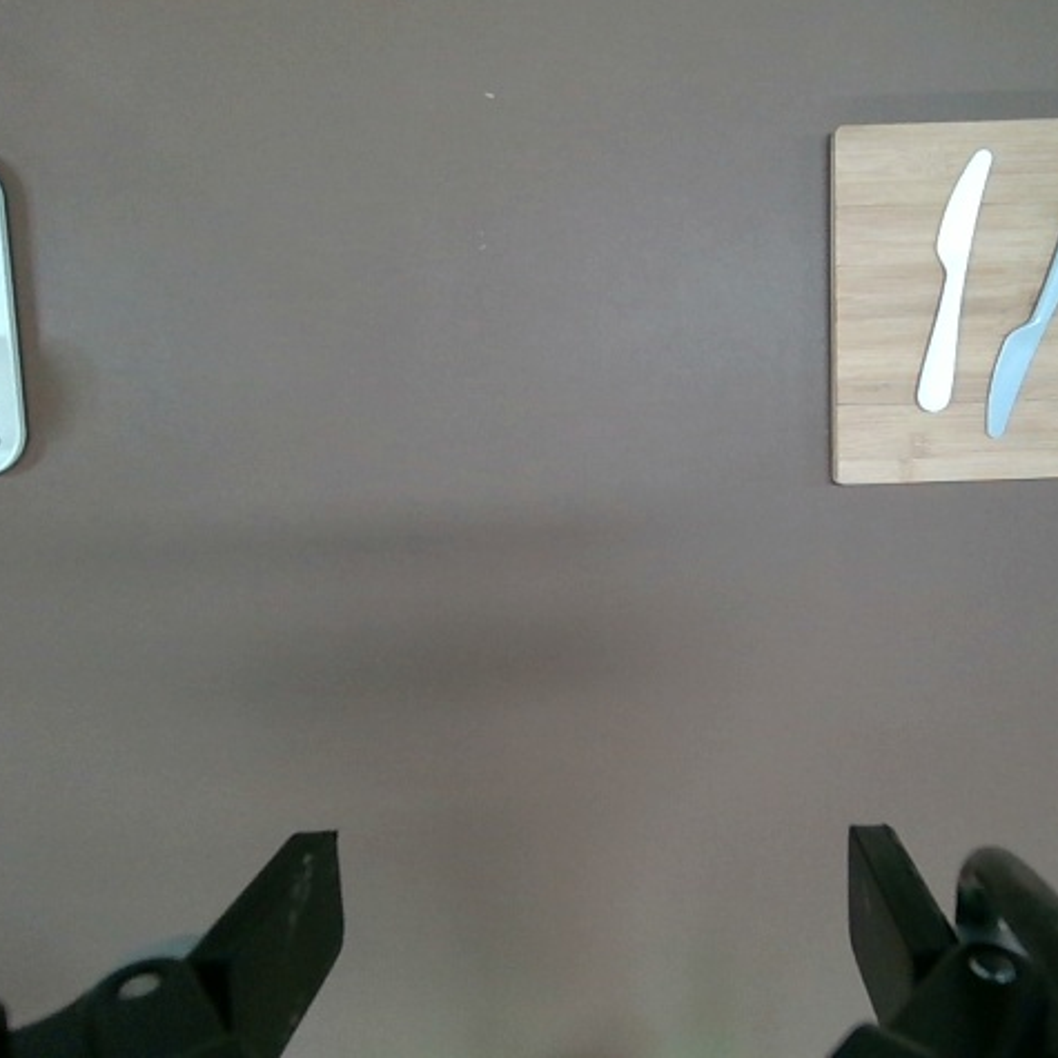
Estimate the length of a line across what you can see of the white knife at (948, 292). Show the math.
Actual size ≈ 17.1 cm
Endpoints: (928, 411), (972, 156)
Size in pixels = √((972 - 928)² + (411 - 156)²) = 259 px
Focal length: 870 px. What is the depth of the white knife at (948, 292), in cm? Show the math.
Distance from the camera = focal length · actual size / size in pixels = 870 · 17.1 / 259 = 57.4 cm
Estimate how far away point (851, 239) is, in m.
0.580
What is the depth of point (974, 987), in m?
0.101
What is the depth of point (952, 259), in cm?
58.1
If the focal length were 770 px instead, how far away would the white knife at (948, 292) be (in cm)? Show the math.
Distance from the camera = focal length · actual size / size in pixels = 770 · 17.1 / 259 = 50.8 cm
